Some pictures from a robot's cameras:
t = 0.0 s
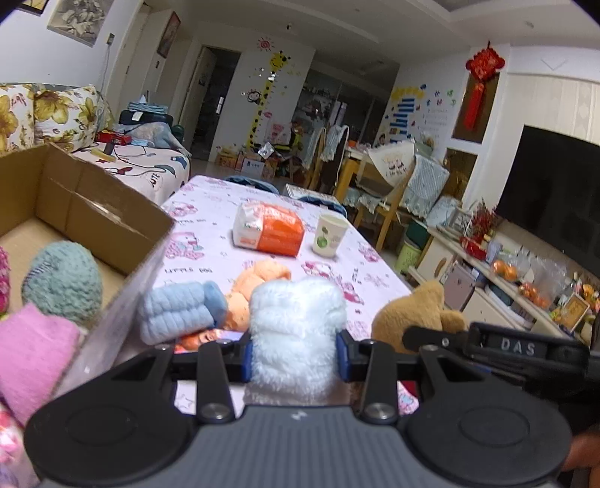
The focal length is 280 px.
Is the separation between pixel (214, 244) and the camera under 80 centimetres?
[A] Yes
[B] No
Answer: A
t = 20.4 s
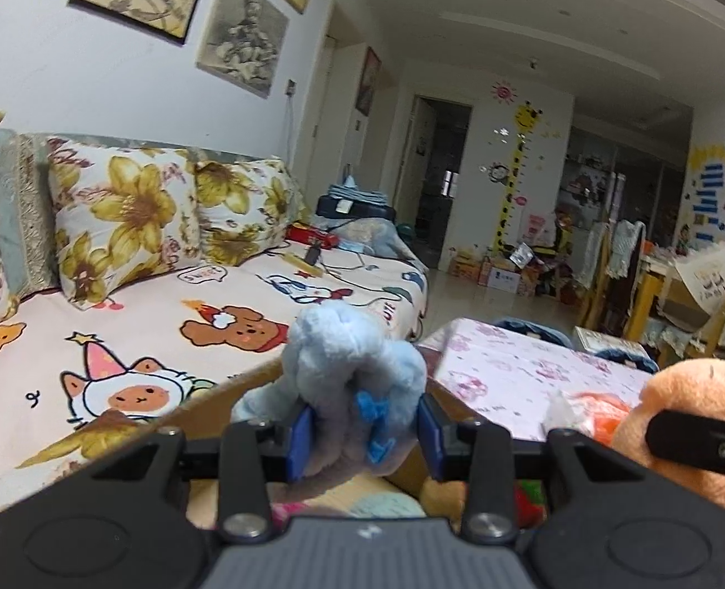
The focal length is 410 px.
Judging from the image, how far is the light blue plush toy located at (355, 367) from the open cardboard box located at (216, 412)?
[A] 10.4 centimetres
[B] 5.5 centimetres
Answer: A
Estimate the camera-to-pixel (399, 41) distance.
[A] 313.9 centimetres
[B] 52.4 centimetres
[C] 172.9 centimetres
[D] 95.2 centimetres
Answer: A
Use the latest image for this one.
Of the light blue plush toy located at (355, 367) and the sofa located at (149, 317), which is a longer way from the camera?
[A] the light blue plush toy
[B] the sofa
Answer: B
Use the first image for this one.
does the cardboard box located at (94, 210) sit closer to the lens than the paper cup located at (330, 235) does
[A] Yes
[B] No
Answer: A
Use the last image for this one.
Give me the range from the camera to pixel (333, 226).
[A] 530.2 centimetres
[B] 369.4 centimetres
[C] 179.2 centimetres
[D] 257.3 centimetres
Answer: C
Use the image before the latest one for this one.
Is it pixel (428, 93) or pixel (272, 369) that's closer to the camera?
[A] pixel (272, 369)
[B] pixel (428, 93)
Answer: A
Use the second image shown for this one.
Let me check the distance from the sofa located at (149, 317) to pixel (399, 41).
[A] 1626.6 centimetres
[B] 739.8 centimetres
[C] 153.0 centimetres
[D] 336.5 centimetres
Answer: D
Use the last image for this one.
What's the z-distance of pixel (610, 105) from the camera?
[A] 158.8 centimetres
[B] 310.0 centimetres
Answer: B
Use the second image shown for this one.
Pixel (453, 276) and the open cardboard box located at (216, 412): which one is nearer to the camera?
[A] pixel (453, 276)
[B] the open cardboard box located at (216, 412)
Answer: B
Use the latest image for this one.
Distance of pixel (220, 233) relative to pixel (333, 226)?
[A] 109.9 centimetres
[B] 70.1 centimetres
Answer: B
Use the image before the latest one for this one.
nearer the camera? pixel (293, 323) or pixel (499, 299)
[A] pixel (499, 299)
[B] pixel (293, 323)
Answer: B
